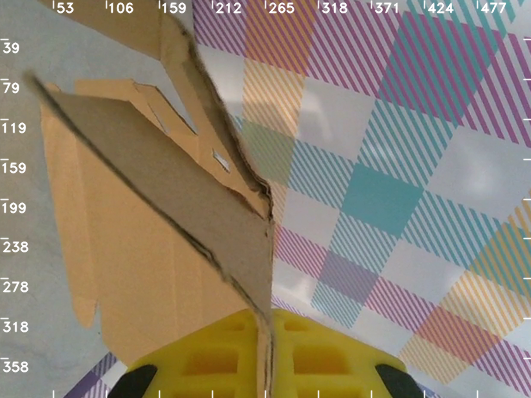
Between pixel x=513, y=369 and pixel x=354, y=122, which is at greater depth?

Pixel x=513, y=369

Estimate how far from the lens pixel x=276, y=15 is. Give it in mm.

Approximately 380 mm

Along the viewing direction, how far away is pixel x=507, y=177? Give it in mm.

Approximately 343 mm

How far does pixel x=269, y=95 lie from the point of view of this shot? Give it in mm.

Approximately 442 mm

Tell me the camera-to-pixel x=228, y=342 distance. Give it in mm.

Approximately 72 mm

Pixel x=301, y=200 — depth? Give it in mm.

Approximately 519 mm

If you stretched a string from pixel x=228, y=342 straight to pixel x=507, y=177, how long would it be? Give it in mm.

Approximately 376 mm

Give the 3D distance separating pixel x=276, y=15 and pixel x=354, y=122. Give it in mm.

Approximately 151 mm

